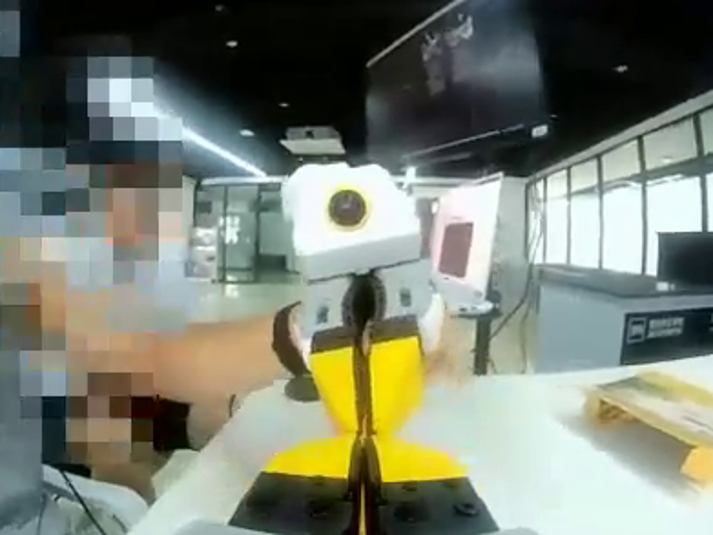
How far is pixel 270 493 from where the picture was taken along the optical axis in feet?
0.240

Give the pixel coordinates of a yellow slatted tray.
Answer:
(684, 419)

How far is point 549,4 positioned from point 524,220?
3.381 m

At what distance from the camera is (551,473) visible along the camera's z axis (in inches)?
13.25

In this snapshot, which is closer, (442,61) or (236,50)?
(442,61)

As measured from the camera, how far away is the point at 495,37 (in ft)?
1.920

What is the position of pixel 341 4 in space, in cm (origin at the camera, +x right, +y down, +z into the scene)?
(-11.4, -186.0, 227.5)

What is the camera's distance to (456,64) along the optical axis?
27.04 inches

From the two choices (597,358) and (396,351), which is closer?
(396,351)

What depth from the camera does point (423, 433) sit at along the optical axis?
1.516ft

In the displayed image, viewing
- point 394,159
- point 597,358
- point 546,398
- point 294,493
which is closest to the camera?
point 294,493

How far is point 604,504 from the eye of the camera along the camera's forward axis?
0.262 meters

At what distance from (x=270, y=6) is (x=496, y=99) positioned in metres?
2.462

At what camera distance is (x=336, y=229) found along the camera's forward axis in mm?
236

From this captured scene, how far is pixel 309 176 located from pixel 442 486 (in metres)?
0.203

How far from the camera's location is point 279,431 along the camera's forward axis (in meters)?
0.457

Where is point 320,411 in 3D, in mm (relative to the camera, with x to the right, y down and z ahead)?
(-53, 208, 528)

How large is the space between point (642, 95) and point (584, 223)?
226.9cm
